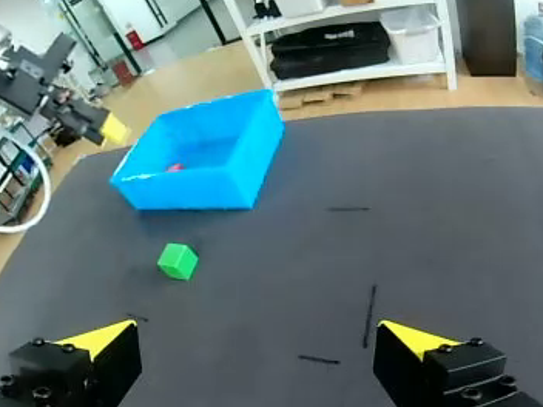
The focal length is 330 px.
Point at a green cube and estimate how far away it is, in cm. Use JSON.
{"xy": [178, 261], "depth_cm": 35.4}
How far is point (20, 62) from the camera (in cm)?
25.8
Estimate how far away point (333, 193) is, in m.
0.37
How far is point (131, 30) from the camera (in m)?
3.58
